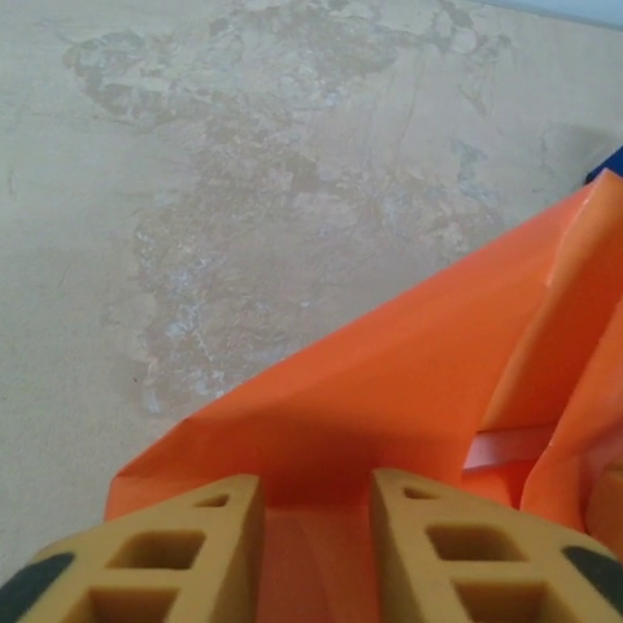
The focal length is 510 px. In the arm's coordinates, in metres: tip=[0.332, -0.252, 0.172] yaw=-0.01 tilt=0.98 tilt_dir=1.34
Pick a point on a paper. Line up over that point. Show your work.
Paper: at (418, 375)
Spot straight below the gripper: (311, 493)
Gap right in the picture ≈ 0.014 m
Gap up in the picture ≈ 0.018 m
Picture right, in the arm's axes = (cos(yaw), sin(yaw)) = (cos(-0.01), sin(-0.01)) = (1.000, -0.010)
Picture up, in the arm's axes = (-sin(yaw), cos(yaw)) = (0.010, 1.000)
Move = gap right × picture right + gap up × picture up = 0.014 × (1.000, -0.010) + 0.018 × (0.010, 1.000) = (0.014, 0.018) m
Target = tip + move = (0.332, -0.252) + (0.014, 0.018) = (0.346, -0.234) m
Length of the move = √(0.014² + 0.018²) = 0.023 m
Lined up to begin with (within 0.02 m)? 0.023 ≥ 0.02, so no
